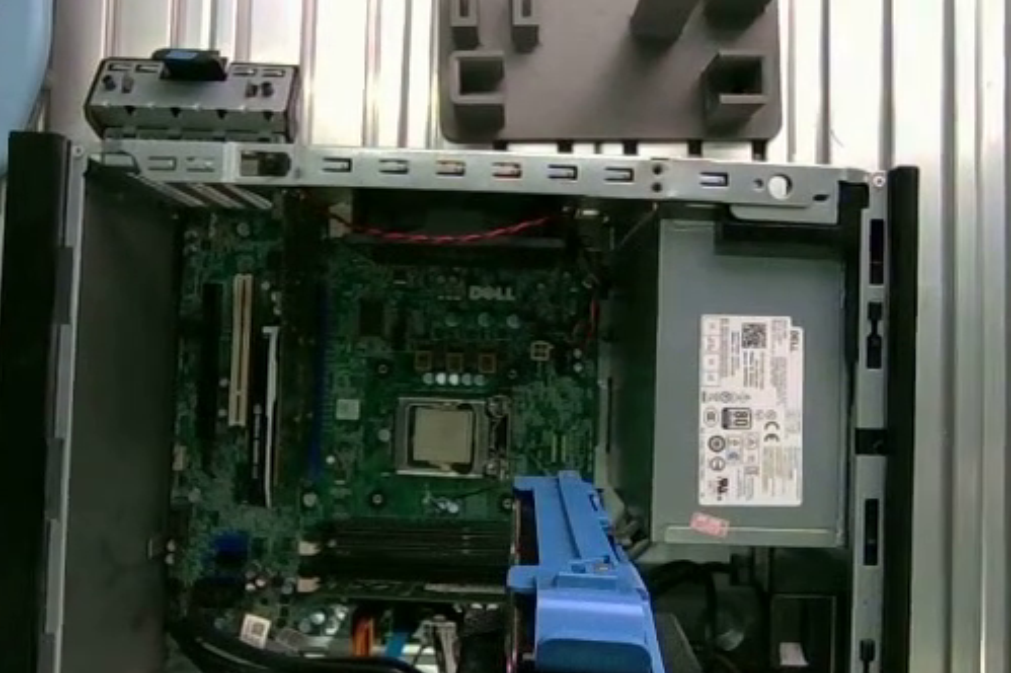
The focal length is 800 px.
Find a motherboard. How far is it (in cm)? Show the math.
Pixel: (371, 382)
Edges: (178, 412), (599, 429)
Size in pixels = sqrt((599 - 178)**2 + (429 - 412)**2) = 421 px
Physical size ~ 24.2 cm
Depth = focal length * physical size / size in pixels = 800 * 24.2 / 421 = 46.0 cm
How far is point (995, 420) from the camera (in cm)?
49.0
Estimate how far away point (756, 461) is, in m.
0.33
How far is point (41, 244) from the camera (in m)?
0.31
